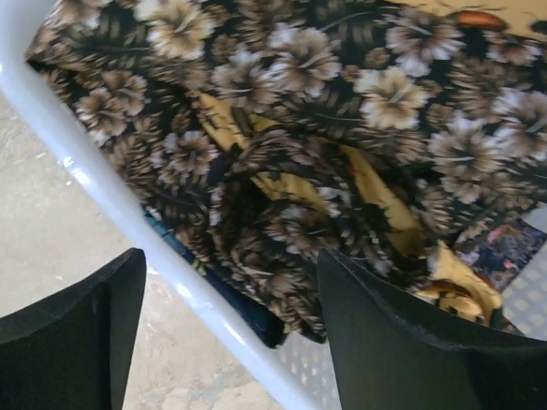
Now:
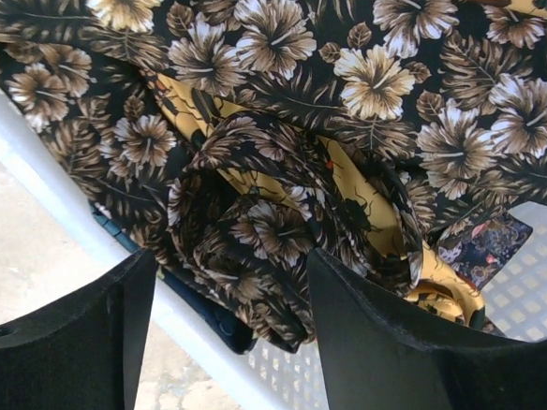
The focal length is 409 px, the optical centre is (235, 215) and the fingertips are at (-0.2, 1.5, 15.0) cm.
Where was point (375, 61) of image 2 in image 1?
[391, 80]
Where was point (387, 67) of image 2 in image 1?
[402, 85]
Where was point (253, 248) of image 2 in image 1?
[286, 245]
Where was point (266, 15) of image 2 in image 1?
[296, 43]
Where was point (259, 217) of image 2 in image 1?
[291, 219]
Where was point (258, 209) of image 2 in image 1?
[290, 211]
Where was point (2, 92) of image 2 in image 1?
[71, 112]
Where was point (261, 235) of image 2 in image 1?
[293, 234]
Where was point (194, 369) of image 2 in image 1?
[224, 376]
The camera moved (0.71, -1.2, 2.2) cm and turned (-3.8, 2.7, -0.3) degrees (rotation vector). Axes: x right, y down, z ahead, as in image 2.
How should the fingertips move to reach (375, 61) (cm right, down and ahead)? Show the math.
Match in image 1: (391, 80)
Lens distortion: small
Corrected for the turn = (391, 80) rotated by (3.8, -2.7, 0.3) degrees = (374, 53)
Parallax in y = 53 - 61 = -8 px, too small to triangulate
Depth by eye ≈ 14.7 cm
Right of the camera = (x - centre x) · depth / focal length = (375 - 235) · 14.7 / 409 = 5.0 cm
Down from the camera = (y - centre y) · depth / focal length = (61 - 215) · 14.7 / 409 = -5.5 cm
Offset = (right, down, depth) - fingertips = (5.0, -5.5, 14.7) - (-0.2, 1.5, 15.0) = (5.2, -7.0, -0.3) cm
Would closing now pinch that exact spot? no
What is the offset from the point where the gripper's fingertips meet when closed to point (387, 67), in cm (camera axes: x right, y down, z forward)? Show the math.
Match in image 1: (402, 85)
Lens distortion: small
Corrected for the turn = (402, 85) rotated by (3.8, -2.7, 0.3) degrees = (384, 58)
Parallax in y = 58 - 67 = -9 px, too small to triangulate
Depth by eye ≈ 14.6 cm
Right of the camera = (x - centre x) · depth / focal length = (387 - 235) · 14.6 / 409 = 5.4 cm
Down from the camera = (y - centre y) · depth / focal length = (67 - 215) · 14.6 / 409 = -5.3 cm
Offset = (right, down, depth) - fingertips = (5.4, -5.3, 14.6) - (-0.2, 1.5, 15.0) = (5.6, -6.8, -0.4) cm
Would closing now pinch that exact spot? no
